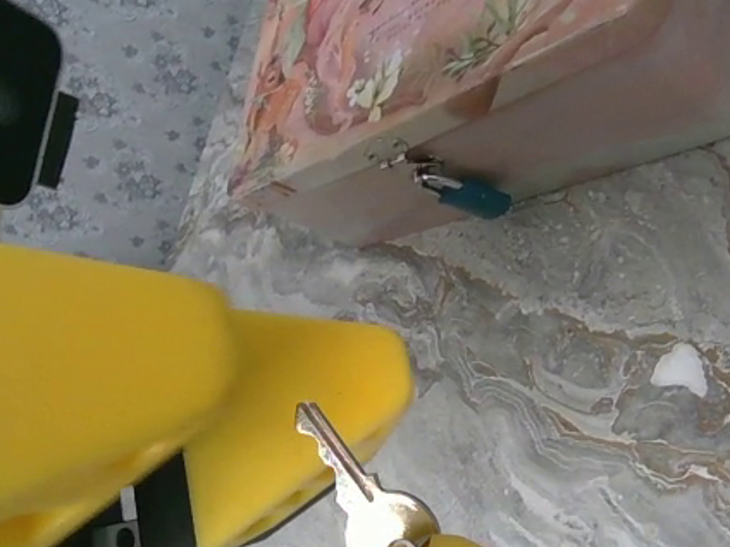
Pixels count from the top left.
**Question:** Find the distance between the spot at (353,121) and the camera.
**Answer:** 11.6 in

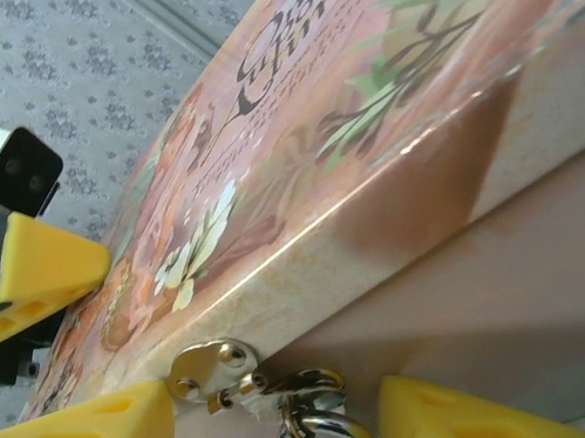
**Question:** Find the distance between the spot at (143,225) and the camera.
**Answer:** 6.3 in

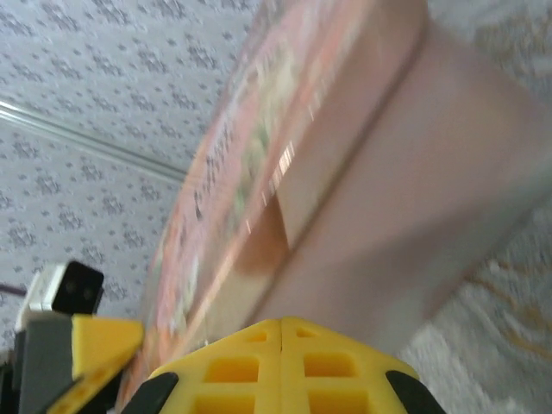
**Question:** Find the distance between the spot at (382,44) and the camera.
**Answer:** 2.8 in

